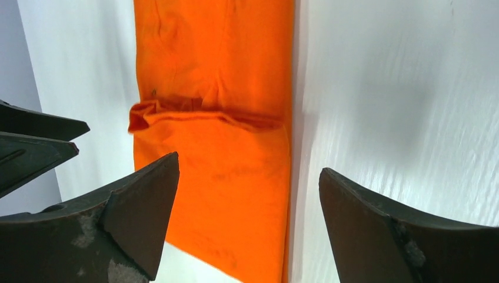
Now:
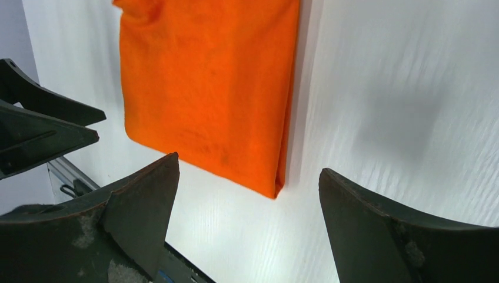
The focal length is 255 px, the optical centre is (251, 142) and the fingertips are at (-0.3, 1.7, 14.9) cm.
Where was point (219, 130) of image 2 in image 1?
[227, 237]
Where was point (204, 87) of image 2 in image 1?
[212, 200]
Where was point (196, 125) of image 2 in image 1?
[208, 232]
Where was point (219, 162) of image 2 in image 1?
[229, 266]
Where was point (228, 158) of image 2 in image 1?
[236, 263]
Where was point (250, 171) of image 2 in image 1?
[258, 273]
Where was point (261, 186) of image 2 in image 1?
out of view
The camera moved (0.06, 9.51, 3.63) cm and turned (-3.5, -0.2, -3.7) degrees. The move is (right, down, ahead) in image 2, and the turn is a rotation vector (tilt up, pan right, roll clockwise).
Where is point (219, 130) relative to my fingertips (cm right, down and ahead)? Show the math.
Match in image 1: (227, 237)
Lens distortion: small
Corrected for the turn = (227, 237) rotated by (3.5, 0.2, 3.7) degrees = (223, 218)
Parallax in y = 218 - 130 = 88 px
Pixels from centre = 218 - 142 = 76 px
Depth = (focal length · move down - pixels from centre · move ahead) / parallax = (255 · 9.51 - 76 · 3.63) / 88 = (2425.05 - 275.88) / 88 = 2149.17 / 88 = 24.4 cm
Right of the camera = (x - centre x) · depth / focal length = (219 - 251) · 24.4 / 255 = -3.1 cm
Down from the camera = (y - centre y) · depth / focal length = (130 - 142) · 24.4 / 255 = -1.1 cm
Offset = (right, down, depth) - fingertips = (-3.1, -1.1, 24.4) - (-0.3, 1.7, 14.9) = (-2.8, -2.8, 9.5) cm
Would closing now pinch that exact spot? no
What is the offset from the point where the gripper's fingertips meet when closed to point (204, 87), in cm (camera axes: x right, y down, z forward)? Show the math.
Match in image 1: (212, 200)
Lens distortion: small
Corrected for the turn = (212, 200) rotated by (3.5, 0.2, 3.7) degrees = (210, 181)
Parallax in y = 181 - 87 = 94 px
Pixels from centre = 181 - 142 = 39 px
Depth = (focal length · move down - pixels from centre · move ahead) / parallax = (255 · 9.51 - 39 · 3.63) / 94 = (2425.05 - 141.57) / 94 = 2283.48 / 94 = 24.3 cm
Right of the camera = (x - centre x) · depth / focal length = (204 - 251) · 24.3 / 255 = -4.5 cm
Down from the camera = (y - centre y) · depth / focal length = (87 - 142) · 24.3 / 255 = -5.2 cm
Offset = (right, down, depth) - fingertips = (-4.5, -5.2, 24.3) - (-0.3, 1.7, 14.9) = (-4.2, -6.9, 9.4) cm
Would closing now pinch that exact spot? no
